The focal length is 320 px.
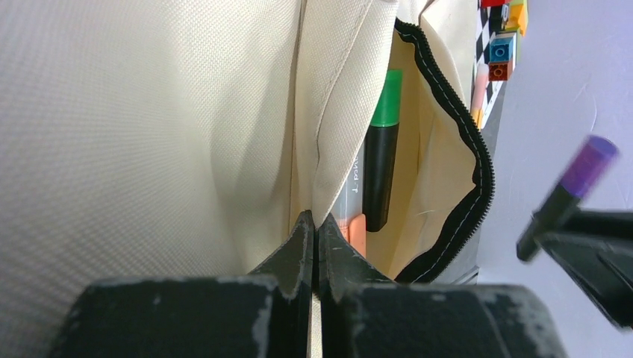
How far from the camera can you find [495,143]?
71.9 centimetres

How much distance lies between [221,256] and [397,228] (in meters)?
0.11

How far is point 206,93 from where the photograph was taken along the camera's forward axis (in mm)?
114

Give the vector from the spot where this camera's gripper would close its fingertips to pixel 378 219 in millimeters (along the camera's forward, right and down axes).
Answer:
(46, 36, 5)

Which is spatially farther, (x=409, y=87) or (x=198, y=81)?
(x=409, y=87)

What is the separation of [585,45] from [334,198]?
795 mm

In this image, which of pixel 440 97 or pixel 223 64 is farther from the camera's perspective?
pixel 440 97

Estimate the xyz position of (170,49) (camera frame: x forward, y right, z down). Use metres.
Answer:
(0.101, -0.048, -0.041)

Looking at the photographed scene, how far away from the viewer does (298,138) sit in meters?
0.15

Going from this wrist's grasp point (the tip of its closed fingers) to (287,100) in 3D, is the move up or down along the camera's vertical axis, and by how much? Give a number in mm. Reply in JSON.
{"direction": "up", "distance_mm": 55}

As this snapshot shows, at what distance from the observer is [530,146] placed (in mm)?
698

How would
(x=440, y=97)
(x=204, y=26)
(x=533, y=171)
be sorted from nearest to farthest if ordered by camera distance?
(x=204, y=26), (x=440, y=97), (x=533, y=171)

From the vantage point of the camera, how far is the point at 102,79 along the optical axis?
3.31 inches

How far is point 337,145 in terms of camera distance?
13.2 centimetres

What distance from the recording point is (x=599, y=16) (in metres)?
0.64

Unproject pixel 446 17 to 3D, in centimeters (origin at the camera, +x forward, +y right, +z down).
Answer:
(24.8, 9.7, -12.6)

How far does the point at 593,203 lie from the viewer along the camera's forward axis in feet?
2.07

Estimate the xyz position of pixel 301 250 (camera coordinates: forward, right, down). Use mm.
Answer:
(98, -6, 21)

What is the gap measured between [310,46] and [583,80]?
0.76 metres

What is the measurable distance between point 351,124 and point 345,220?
0.207 feet

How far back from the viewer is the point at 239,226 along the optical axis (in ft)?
0.46

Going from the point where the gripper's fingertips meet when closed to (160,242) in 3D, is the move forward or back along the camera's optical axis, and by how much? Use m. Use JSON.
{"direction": "back", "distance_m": 0.048}

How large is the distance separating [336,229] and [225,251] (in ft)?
0.16

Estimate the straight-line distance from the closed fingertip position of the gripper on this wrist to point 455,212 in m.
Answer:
0.08

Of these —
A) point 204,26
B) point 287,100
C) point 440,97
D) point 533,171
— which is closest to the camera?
point 204,26

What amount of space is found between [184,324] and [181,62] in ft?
0.31
